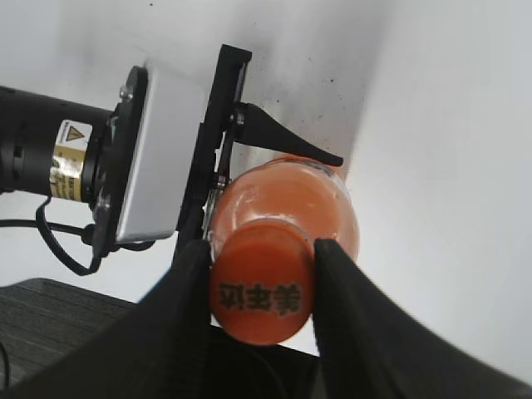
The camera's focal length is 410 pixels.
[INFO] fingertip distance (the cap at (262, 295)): 0.7 cm
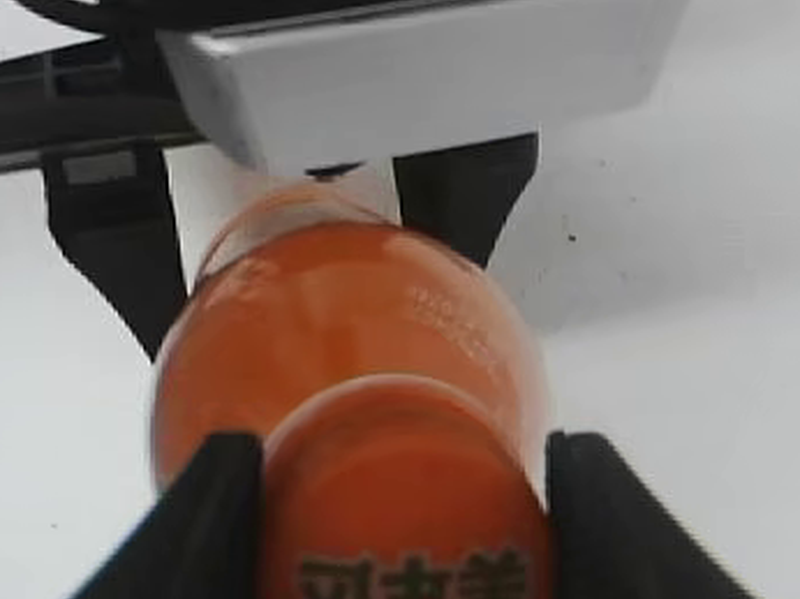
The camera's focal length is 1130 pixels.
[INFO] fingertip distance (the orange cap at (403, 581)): 1.0 cm
